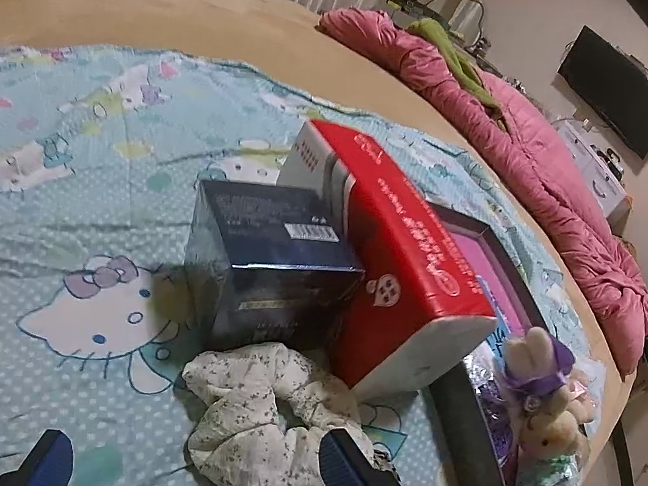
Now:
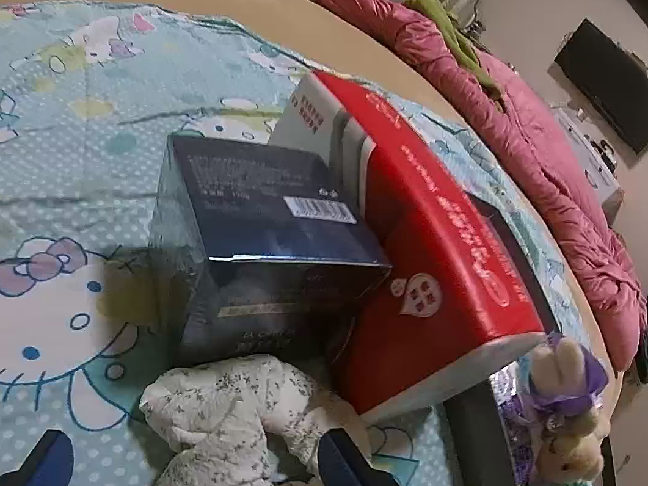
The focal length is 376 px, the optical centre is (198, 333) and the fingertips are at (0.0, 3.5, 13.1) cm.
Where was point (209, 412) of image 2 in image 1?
[233, 372]
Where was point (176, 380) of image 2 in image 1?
[208, 357]
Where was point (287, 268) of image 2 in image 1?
[287, 274]
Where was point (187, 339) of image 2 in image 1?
[216, 327]
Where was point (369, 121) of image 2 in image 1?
[353, 160]
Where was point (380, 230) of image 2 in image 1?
[357, 245]
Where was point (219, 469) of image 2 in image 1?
[240, 413]
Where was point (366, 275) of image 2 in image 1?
[347, 278]
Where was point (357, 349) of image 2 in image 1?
[346, 337]
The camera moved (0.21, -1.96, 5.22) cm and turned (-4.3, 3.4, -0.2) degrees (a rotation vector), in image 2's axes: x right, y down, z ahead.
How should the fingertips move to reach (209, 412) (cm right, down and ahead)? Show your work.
In image 1: (233, 372)
Lens distortion: small
Corrected for the turn = (233, 372) rotated by (4.3, -3.4, 0.2) degrees = (210, 344)
Shift in y = 344 - 412 = -68 px
Pixels from centre = 344 - 333 = 11 px
Depth = (focal length × move down - pixels from centre × move ahead) / shift = (376 × (-1.96) - 11 × 5.22) / (-68) = (-736.96 - 57.42) / (-68) = -794.38 / (-68) = 11.7 cm
Right of the camera = (x - centre x) × depth / focal length = (209 - 198) × 11.7 / 376 = 0.3 cm
Down from the camera = (y - centre y) × depth / focal length = (412 - 333) × 11.7 / 376 = 2.5 cm
From the fingertips = (right, down, depth) - fingertips = (0.3, 2.5, 11.7) - (0.0, 3.5, 13.1) = (0.3, -1.0, -1.4) cm
Between the fingers? maybe
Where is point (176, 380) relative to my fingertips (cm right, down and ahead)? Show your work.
In image 1: (208, 357)
Lens distortion: small
Corrected for the turn = (208, 357) rotated by (4.3, -3.4, 0.2) degrees = (186, 329)
Shift in y = 329 - 380 = -51 px
Pixels from centre = 329 - 333 = -4 px
Depth = (focal length × move down - pixels from centre × move ahead) / shift = (376 × (-1.96) - (-4) × 5.22) / (-51) = (-736.96 - (-20.88)) / (-51) = -716.08 / (-51) = 14.0 cm
Right of the camera = (x - centre x) × depth / focal length = (176 - 198) × 14.0 / 376 = -0.8 cm
Down from the camera = (y - centre y) × depth / focal length = (380 - 333) × 14.0 / 376 = 1.8 cm
From the fingertips = (right, down, depth) - fingertips = (-0.8, 1.8, 14.0) - (0.0, 3.5, 13.1) = (-0.8, -1.7, 0.9) cm
Between the fingers? maybe
